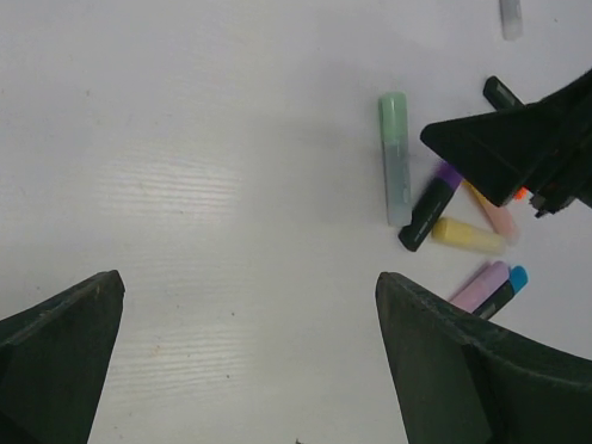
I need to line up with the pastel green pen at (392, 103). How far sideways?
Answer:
0.115 m to the right.
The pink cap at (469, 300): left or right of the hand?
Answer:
Right.
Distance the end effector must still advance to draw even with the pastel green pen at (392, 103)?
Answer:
0.259 m.
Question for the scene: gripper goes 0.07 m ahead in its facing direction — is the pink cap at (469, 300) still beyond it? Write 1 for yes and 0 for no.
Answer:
1
